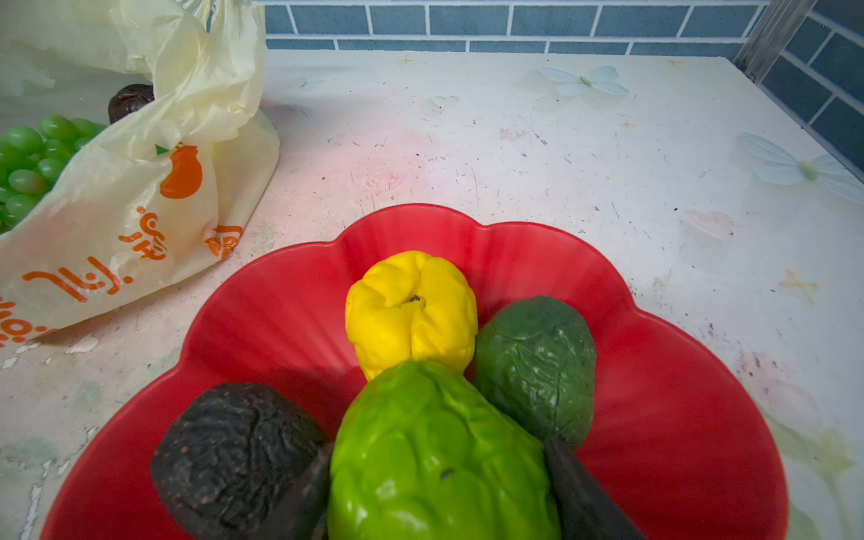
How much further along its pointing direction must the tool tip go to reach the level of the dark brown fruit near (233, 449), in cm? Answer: It's 1.2 centimeters.
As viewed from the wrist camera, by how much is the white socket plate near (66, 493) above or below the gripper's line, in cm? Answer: I can't spot any white socket plate.
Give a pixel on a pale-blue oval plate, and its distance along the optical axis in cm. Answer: This image doesn't seem to have a pale-blue oval plate in it.
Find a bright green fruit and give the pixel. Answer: (421, 421)
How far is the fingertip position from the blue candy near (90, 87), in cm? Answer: I can't find the blue candy in this picture.
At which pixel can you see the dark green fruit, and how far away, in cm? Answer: (537, 365), 11.8 centimeters
